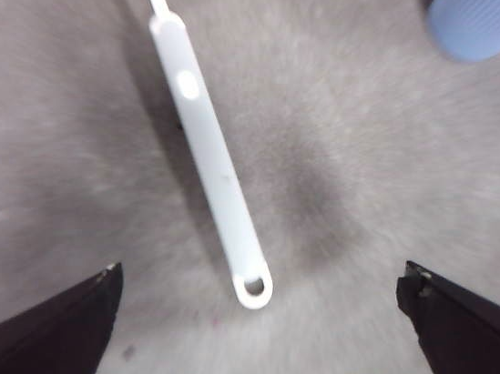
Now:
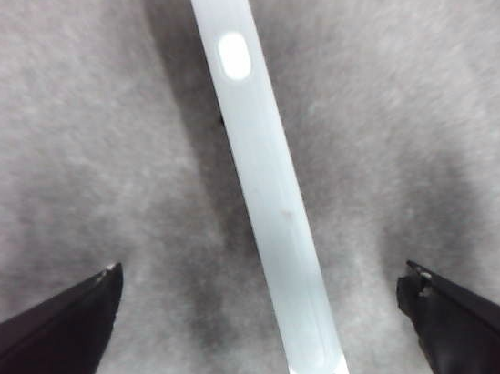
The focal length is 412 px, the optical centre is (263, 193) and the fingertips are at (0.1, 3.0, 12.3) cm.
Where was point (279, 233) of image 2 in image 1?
[220, 189]
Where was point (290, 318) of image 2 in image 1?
[231, 241]
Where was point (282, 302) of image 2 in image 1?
[225, 231]
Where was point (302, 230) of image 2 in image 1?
[236, 188]
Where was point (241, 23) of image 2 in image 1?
[191, 65]
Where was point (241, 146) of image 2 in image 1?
[194, 137]
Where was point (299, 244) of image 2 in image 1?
[234, 196]
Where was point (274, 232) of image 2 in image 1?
[217, 189]
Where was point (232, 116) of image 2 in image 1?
[188, 121]
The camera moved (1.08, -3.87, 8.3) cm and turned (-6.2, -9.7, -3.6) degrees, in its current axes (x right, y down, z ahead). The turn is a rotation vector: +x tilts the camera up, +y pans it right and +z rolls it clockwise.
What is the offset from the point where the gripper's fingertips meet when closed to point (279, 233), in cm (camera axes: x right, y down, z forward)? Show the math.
In image 1: (220, 189)
Lens distortion: small
Corrected for the turn = (220, 189) rotated by (6.2, 9.7, 3.6) degrees = (292, 144)
Disparity in y = 144 − 233 = -89 px
Pixels from centre = 144 − 193 = -49 px
Depth = (focal length × move down − pixels from centre × move ahead) / disparity = (412 × (-3.87) − (-49) × 8.3) / (-89) = (-1594.44 − (-406.7)) / (-89) = -1187.74 / (-89) = 13.3 cm
Right of the camera = (x − centre x) × depth / focal length = (279 − 263) × 13.3 / 412 = 0.5 cm
Down from the camera = (y − centre y) × depth / focal length = (233 − 193) × 13.3 / 412 = 1.3 cm
From the fingertips = (right, down, depth) − fingertips = (0.5, 1.3, 13.3) − (0.1, 3.0, 12.3) = (0.4, -1.7, 1.0) cm
Would closing now pinch that exact spot? no
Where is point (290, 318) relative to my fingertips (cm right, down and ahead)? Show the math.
In image 1: (231, 241)
Lens distortion: small
Corrected for the turn = (231, 241) rotated by (6.2, 9.7, 3.6) degrees = (299, 196)
Disparity in y = 196 − 318 = -122 px
Pixels from centre = 196 − 193 = 3 px
Depth = (focal length × move down − pixels from centre × move ahead) / disparity = (412 × (-3.87) − 3 × 8.3) / (-122) = (-1594.44 − 24.9) / (-122) = -1619.34 / (-122) = 13.3 cm
Right of the camera = (x − centre x) × depth / focal length = (290 − 263) × 13.3 / 412 = 0.9 cm
Down from the camera = (y − centre y) × depth / focal length = (318 − 193) × 13.3 / 412 = 4.0 cm
From the fingertips = (right, down, depth) − fingertips = (0.9, 4.0, 13.3) − (0.1, 3.0, 12.3) = (0.8, 1.0, 1.0) cm
Would closing now pinch that exact spot? maybe
